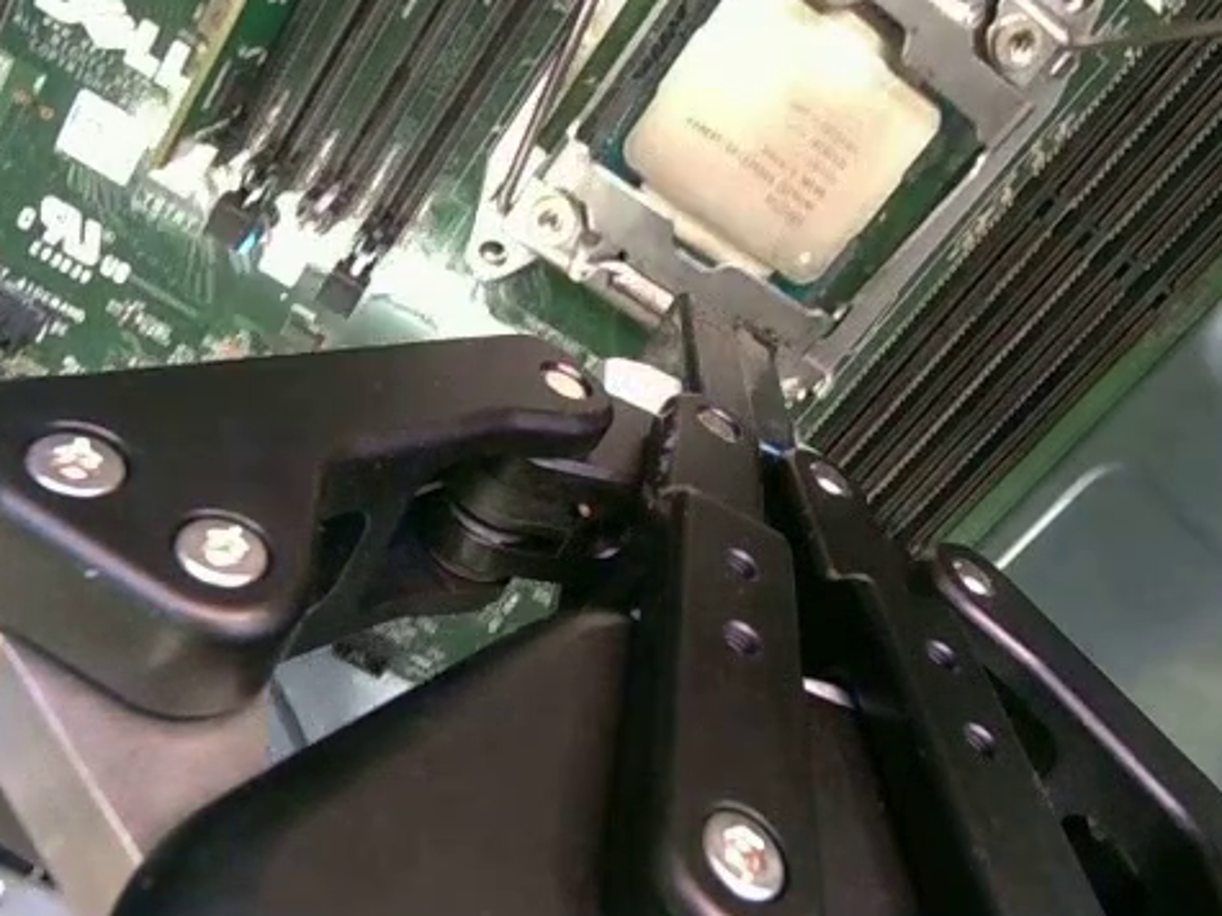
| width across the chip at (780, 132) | 44 millimeters |
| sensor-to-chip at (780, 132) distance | 173 millimeters |
